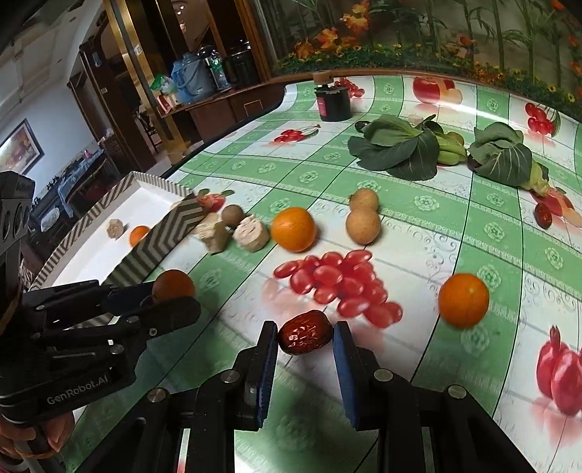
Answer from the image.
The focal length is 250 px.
The distance separating the wrinkled red date @ x=304, y=336 and the spot at x=260, y=120 is roughly 497 mm.
Between the spot at x=497, y=357 and the spot at x=285, y=453, the distance is 135 mm.
The camera depth at the wrinkled red date @ x=304, y=336 is 109 mm.
Measured from the camera, the spot at x=134, y=232 is 240 mm away.
